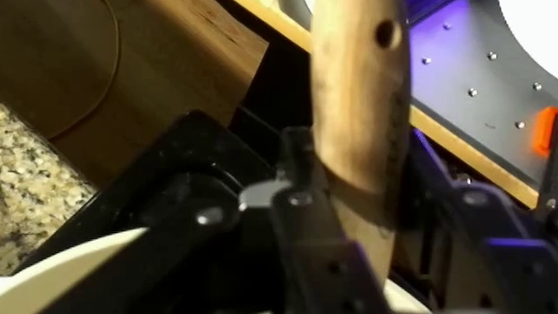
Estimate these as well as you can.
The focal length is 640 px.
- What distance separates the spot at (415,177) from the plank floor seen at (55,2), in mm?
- ~1408 mm
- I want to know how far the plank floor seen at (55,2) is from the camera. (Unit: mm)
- I'd estimate 1400 mm.
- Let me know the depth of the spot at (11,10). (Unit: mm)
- 1364 mm or so.
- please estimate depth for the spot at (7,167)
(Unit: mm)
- It's about 393 mm away.
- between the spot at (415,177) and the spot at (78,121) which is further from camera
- That's the spot at (78,121).
